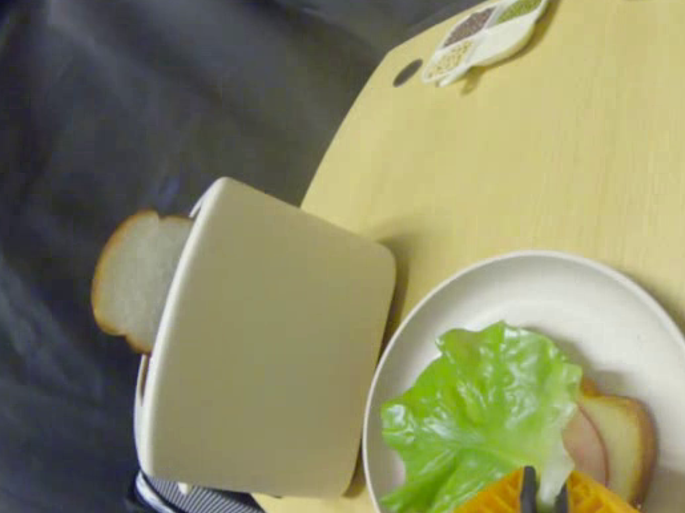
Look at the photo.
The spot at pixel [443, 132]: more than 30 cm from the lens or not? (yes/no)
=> Yes.
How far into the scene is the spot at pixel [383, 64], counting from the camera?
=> 74.0 cm.
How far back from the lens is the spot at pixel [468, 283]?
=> 24.8 cm.
